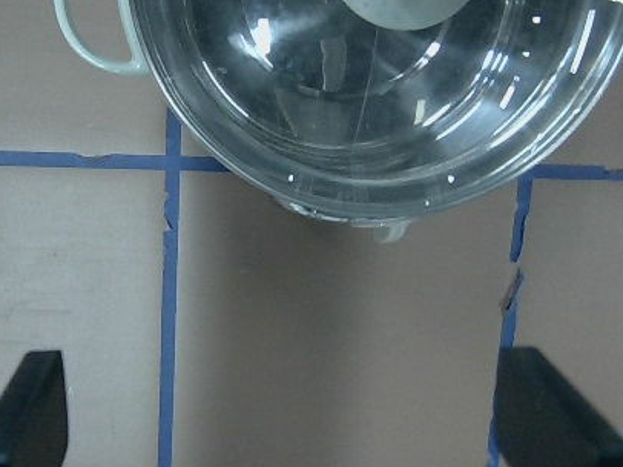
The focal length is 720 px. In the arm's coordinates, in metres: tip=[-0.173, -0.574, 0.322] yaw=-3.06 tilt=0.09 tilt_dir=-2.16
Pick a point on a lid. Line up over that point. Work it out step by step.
Lid: at (307, 65)
Where the gripper would land: (228, 191)
Offset right in the picture: about 0.048 m
Offset up in the picture: about 0.081 m
Picture right, in the arm's axes = (cos(yaw), sin(yaw)) = (cos(-3.06), sin(-3.06)) = (-0.997, -0.082)
Picture up, in the arm's axes = (-sin(yaw), cos(yaw)) = (0.082, -0.997)
Move = offset right * picture right + offset up * picture up = 0.048 * (-0.997, -0.082) + 0.081 * (0.082, -0.997) = (-0.041, -0.085) m
New position = tip + move = (-0.173, -0.574) + (-0.041, -0.085) = (-0.214, -0.659) m
Length of the move = sqrt((-0.041)^2 + (-0.085)^2) = 0.094 m
Already lined up (within 0.02 m)? 0.094 >= 0.02, so no
